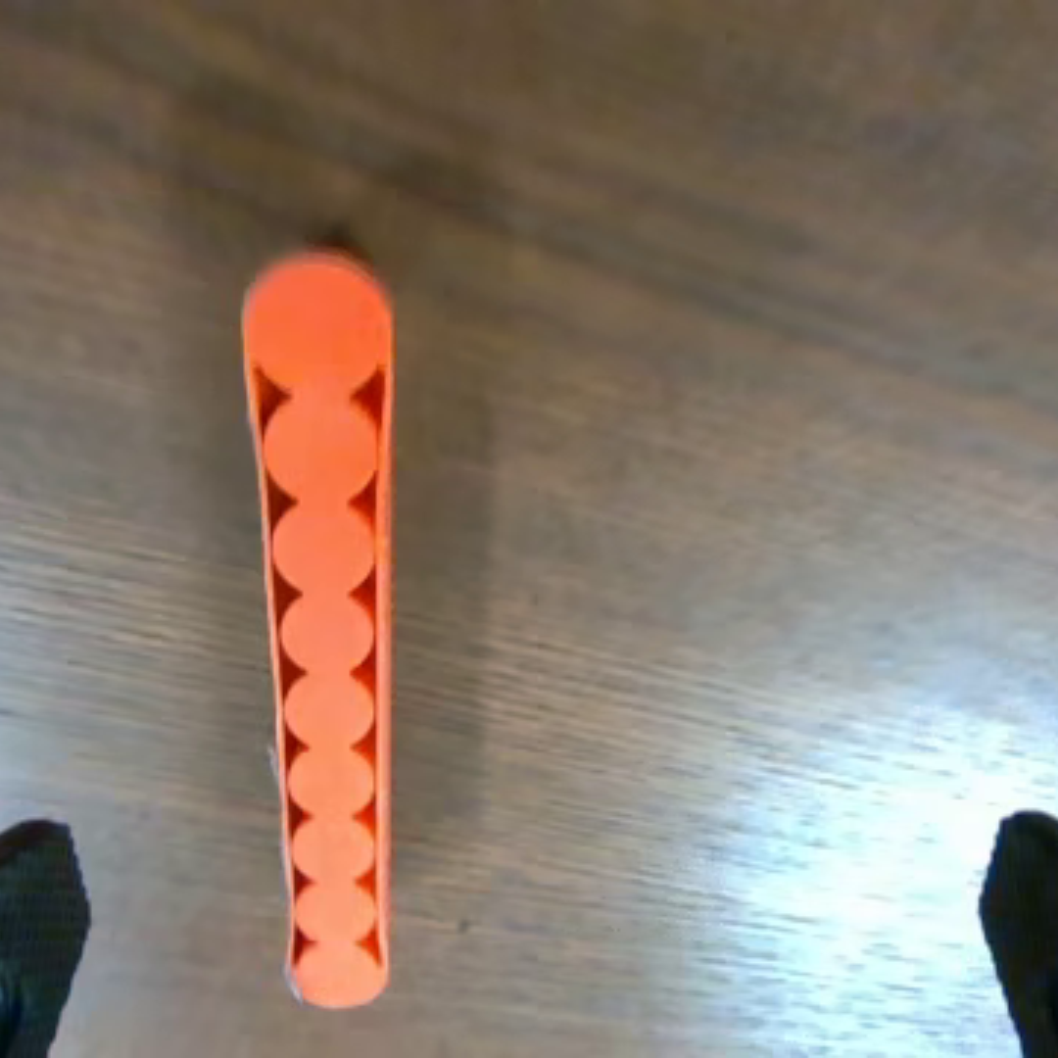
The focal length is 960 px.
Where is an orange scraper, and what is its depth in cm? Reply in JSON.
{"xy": [318, 318], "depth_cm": 12.1}
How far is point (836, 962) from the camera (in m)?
0.198
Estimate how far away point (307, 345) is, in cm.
12.3
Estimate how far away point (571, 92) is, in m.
0.136
